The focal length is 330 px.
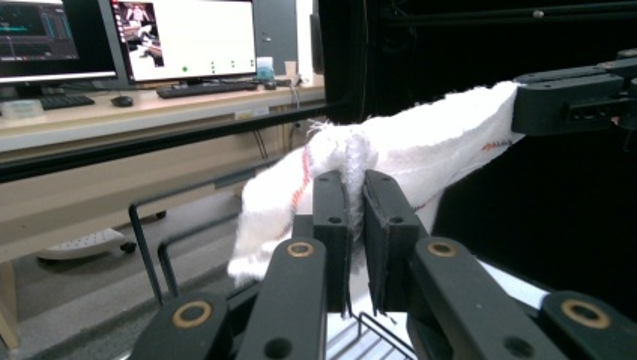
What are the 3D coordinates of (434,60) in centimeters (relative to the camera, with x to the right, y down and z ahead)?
(44.9, -46.4, 125.9)

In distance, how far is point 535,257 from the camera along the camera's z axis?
3.727ft

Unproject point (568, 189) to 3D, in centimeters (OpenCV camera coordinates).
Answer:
(77.9, 3.0, 101.0)

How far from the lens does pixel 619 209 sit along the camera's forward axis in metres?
0.932

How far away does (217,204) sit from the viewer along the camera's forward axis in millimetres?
2041

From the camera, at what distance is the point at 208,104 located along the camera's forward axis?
129.8cm

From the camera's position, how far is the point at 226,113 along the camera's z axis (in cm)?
134.4

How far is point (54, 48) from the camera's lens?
125.0 cm

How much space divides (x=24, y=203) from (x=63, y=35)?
677 mm

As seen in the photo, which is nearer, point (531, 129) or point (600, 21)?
point (531, 129)

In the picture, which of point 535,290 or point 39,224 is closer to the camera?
point 535,290

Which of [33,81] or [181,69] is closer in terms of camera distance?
[33,81]

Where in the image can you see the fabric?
[353, 153]

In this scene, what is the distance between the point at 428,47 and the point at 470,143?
1.258 meters

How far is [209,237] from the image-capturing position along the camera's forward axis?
67.55 inches

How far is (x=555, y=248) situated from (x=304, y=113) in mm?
975

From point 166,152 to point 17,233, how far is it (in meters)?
0.520

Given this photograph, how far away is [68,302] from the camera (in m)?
1.312
